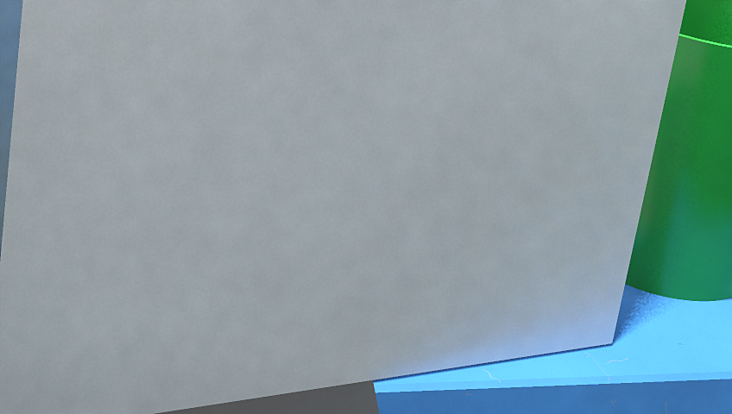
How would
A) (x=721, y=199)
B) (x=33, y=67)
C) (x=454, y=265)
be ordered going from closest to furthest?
(x=33, y=67), (x=454, y=265), (x=721, y=199)

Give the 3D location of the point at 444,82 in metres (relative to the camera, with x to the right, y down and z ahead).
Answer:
(0.025, -0.040, 0.594)

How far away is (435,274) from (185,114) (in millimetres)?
120

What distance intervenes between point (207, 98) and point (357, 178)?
0.065 meters

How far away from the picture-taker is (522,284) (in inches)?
25.51

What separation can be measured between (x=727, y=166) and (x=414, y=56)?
18.0cm

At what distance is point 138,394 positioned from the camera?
57.5 cm

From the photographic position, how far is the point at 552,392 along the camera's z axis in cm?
65.2

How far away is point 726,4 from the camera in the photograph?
30.28 inches

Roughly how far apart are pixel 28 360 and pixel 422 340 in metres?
0.145

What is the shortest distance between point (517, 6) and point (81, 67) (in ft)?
0.500

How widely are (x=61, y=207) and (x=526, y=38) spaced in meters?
0.167

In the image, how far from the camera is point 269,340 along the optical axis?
59.5 cm

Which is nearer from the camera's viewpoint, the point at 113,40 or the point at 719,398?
the point at 113,40

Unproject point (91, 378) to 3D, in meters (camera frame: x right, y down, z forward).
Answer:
(-0.083, 0.052, 0.563)

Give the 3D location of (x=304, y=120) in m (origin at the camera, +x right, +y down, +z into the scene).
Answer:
(-0.019, -0.027, 0.570)

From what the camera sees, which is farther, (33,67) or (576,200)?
(576,200)

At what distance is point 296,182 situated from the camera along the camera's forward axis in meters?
0.577

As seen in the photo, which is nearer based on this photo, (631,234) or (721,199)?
(631,234)

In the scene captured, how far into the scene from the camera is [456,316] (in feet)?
2.088

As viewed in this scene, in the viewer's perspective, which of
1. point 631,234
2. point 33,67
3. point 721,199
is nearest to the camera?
point 33,67

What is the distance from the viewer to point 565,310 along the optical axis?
66.5 cm

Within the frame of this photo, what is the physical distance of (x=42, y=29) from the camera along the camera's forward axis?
1.671ft
